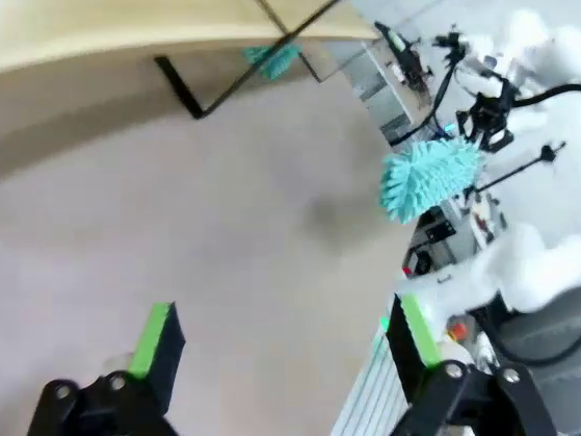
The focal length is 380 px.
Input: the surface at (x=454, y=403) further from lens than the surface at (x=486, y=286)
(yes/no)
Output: no
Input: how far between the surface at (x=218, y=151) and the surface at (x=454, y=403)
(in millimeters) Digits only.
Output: 416
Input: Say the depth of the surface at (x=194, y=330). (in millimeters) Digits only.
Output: 330
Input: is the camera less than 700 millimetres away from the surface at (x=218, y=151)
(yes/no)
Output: yes
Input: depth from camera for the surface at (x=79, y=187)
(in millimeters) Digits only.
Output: 298
